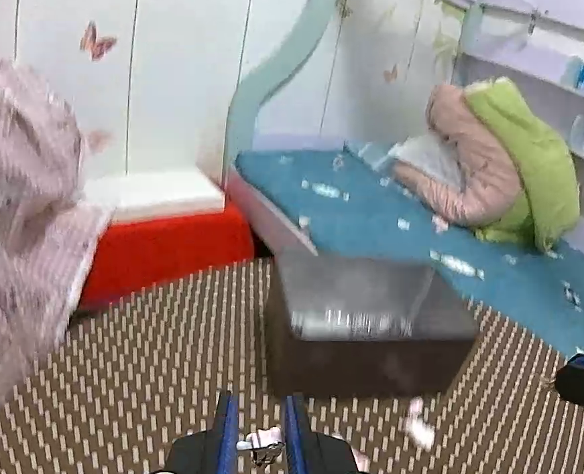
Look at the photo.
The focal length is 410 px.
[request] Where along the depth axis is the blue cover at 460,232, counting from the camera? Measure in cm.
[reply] 132.7 cm.
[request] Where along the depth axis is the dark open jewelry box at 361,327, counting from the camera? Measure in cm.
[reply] 25.3 cm.
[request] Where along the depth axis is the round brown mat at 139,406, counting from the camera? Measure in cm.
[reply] 24.4 cm.
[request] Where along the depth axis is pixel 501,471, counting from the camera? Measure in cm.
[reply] 23.6 cm.
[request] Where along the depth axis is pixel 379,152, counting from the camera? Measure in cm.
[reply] 170.6 cm.
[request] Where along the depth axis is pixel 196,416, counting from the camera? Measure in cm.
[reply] 24.6 cm.
